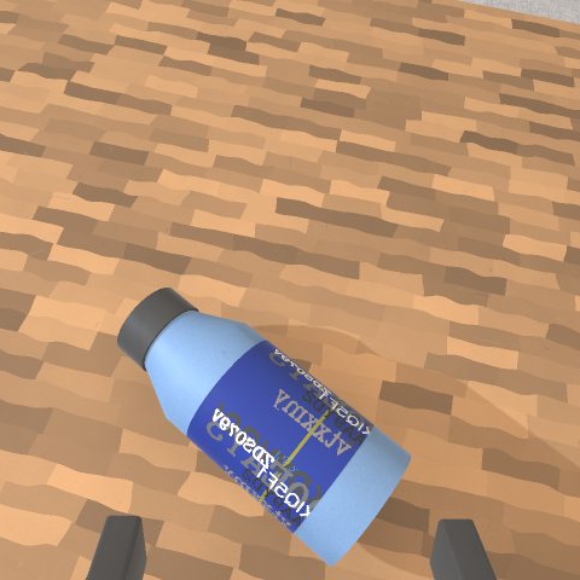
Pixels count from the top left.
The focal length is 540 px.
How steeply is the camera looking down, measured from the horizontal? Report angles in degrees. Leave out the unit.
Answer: 61
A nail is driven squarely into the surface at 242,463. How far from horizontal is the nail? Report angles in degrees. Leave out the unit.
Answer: 33
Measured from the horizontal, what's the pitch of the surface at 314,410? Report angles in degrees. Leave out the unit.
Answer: 20
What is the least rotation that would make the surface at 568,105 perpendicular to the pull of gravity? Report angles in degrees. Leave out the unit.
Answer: 0
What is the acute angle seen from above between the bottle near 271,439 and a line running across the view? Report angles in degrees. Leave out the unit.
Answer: 39
